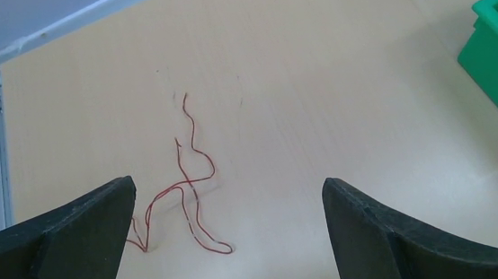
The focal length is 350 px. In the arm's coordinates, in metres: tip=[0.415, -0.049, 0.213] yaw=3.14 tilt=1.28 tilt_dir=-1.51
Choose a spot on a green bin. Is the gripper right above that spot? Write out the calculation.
Green bin: pixel (493, 56)
Where the gripper would land: (281, 241)
Error right in the image ≈ 0.196 m
Error up in the image ≈ 0.140 m
Image right, in the arm's axes = (cos(yaw), sin(yaw)) = (cos(3.14), sin(3.14)) = (-1.000, 0.002)
Image up, in the arm's axes = (-sin(yaw), cos(yaw)) = (-0.002, -1.000)
Move = error right × image right + error up × image up = 0.196 × (-1.000, 0.002) + 0.140 × (-0.002, -1.000) = (-0.196, -0.140) m
New position = tip + move = (0.415, -0.049) + (-0.196, -0.140) = (0.219, -0.189) m
Length of the move = √((-0.196)² + (-0.140)²) = 0.241 m
Lined up (within 0.02 m)? 0.241 ≥ 0.02, so no
